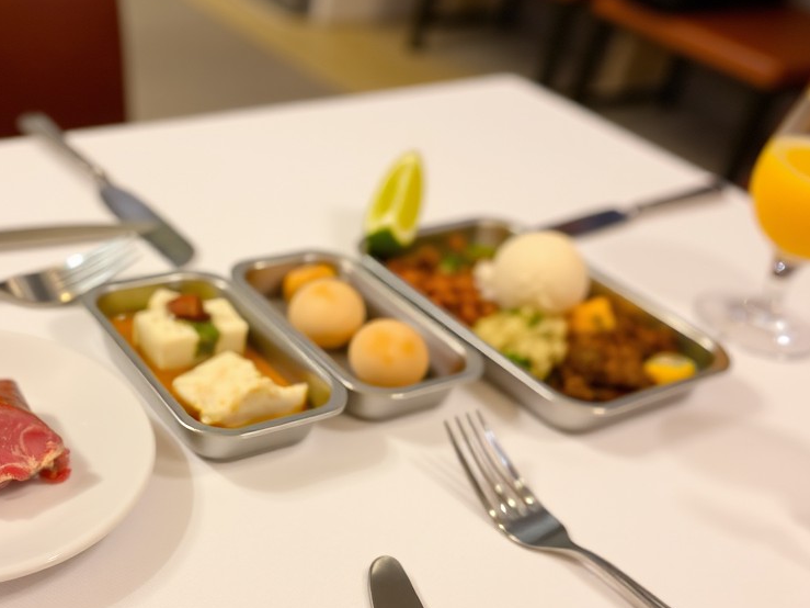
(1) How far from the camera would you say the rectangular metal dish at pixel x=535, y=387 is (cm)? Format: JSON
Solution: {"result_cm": 46.2}
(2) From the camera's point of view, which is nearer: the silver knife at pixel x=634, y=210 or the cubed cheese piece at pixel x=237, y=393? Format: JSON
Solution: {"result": "cubed cheese piece"}
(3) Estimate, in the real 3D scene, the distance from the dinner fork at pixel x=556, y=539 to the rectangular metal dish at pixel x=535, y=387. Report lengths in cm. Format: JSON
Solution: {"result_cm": 6.9}
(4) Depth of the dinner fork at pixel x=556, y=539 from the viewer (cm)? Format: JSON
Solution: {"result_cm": 41.9}
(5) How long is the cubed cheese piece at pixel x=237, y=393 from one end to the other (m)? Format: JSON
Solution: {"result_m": 0.047}
